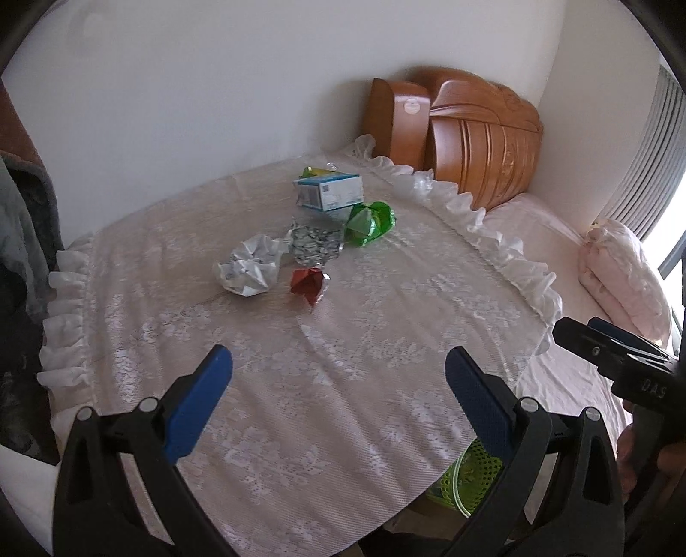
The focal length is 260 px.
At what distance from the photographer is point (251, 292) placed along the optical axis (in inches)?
10.61

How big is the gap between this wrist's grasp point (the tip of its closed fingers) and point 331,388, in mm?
127

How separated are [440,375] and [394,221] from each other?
0.22m

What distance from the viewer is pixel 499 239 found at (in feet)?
1.29

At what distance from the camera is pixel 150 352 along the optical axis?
22.8 centimetres

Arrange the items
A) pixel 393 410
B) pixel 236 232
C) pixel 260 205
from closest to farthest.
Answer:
pixel 393 410
pixel 236 232
pixel 260 205

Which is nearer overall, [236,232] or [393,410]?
[393,410]

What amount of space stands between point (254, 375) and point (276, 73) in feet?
1.67

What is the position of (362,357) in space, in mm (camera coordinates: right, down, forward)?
(26, 79, 261)

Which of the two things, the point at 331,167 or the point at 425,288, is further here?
the point at 331,167

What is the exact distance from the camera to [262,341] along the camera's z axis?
26.1 centimetres

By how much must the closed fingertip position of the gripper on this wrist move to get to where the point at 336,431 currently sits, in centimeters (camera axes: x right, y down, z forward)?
(-0.1, 10.3, 8.0)

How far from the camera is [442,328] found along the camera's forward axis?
0.29m

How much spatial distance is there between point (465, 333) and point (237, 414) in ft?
0.87

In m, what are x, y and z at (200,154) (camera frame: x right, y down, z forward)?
(-0.261, -0.238, 0.412)

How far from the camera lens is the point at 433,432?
21.3 cm

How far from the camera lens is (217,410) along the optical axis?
20.9cm

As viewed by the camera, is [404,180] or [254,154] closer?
[404,180]

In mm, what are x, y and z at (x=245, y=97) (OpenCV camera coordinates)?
(-173, -339, 386)

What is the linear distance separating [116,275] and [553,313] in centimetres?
66.2

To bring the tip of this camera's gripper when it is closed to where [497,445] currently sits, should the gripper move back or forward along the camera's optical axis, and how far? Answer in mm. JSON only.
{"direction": "back", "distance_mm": 69}

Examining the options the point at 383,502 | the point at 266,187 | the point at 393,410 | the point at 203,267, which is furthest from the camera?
the point at 266,187

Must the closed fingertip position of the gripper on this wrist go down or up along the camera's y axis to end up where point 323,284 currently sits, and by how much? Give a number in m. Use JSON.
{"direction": "up", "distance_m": 0.030}

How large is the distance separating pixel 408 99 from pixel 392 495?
0.67 m

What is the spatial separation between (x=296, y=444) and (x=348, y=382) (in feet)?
0.26

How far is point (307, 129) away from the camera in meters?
0.51

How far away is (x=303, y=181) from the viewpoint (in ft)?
1.20
